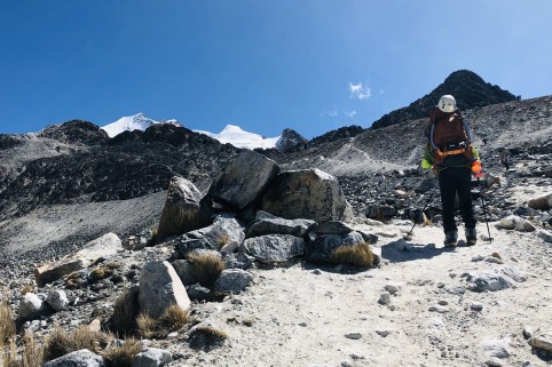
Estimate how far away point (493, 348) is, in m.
3.859
